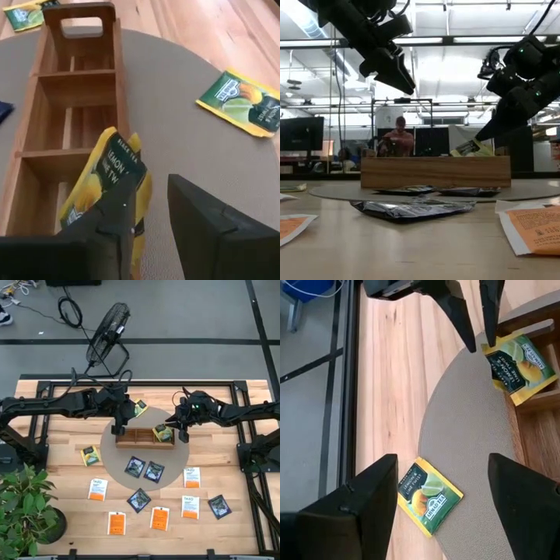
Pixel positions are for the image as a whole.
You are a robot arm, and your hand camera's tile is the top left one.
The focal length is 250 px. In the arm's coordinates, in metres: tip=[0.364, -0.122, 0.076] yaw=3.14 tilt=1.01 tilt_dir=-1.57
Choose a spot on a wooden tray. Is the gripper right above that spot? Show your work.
Wooden tray: pixel (51, 116)
Spot straight below the gripper: (147, 240)
Error right in the image ≈ -0.082 m
Error up in the image ≈ 0.102 m
Image right, in the arm's axes = (cos(yaw), sin(yaw)) = (cos(3.14), sin(3.14)) = (-1.000, 0.002)
Image up, in the arm's axes = (-sin(yaw), cos(yaw)) = (-0.002, -1.000)
Move = error right × image right + error up × image up = -0.082 × (-1.000, 0.002) + 0.102 × (-0.002, -1.000) = (0.082, -0.102) m
Goal = tip + move = (0.364, -0.122) + (0.082, -0.102) = (0.446, -0.224) m
Length of the move = √(0.082² + (-0.102)²) = 0.131 m
Lined up (within 0.02 m)? 0.131 ≥ 0.02, so no
